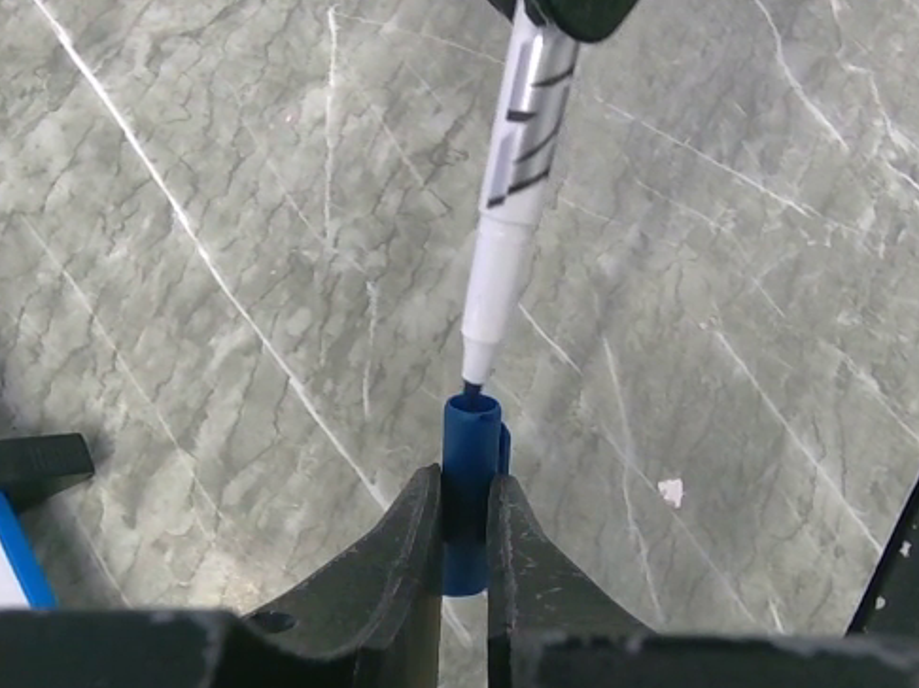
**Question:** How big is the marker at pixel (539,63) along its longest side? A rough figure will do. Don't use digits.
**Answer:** Fifty-seven millimetres

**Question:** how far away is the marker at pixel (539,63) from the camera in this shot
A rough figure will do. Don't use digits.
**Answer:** One hundred three millimetres

